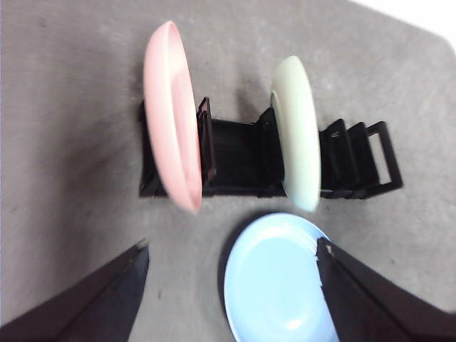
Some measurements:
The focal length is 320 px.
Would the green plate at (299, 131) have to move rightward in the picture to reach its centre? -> no
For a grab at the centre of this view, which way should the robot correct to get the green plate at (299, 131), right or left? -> right
